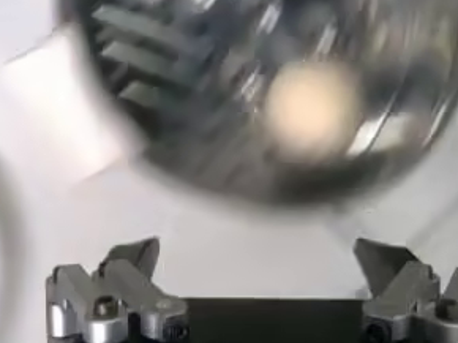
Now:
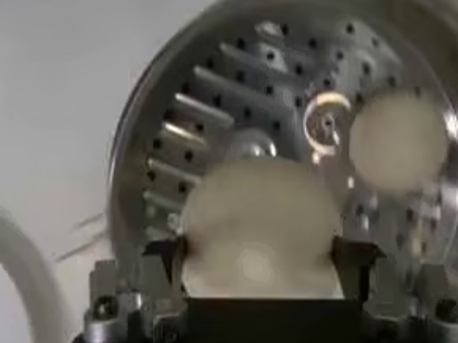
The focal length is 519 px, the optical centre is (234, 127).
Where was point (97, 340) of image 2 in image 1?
on the gripper
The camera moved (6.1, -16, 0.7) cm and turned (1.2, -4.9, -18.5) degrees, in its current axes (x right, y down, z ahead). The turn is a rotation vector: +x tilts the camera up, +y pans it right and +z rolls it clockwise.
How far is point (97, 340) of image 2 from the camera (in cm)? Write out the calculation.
Match in image 1: it moves with the camera, so can't triangulate
Estimated depth: about 14.1 cm
